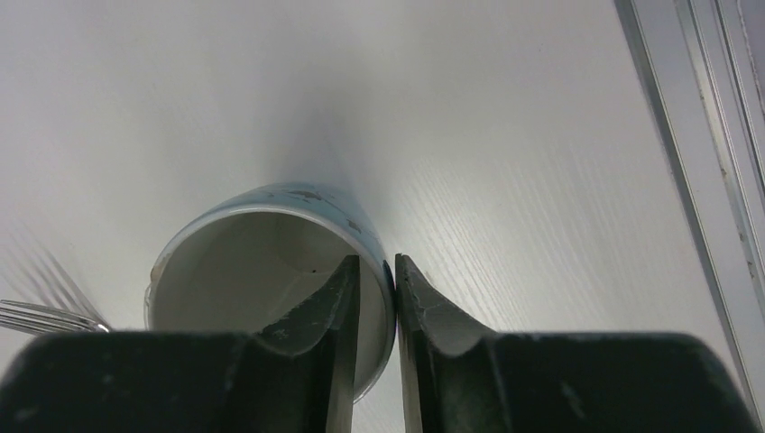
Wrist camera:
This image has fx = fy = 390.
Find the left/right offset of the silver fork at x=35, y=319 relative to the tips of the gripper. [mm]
Left: 209 mm
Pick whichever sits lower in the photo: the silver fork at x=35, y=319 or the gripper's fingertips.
The silver fork at x=35, y=319
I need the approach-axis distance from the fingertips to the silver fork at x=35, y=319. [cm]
2 cm
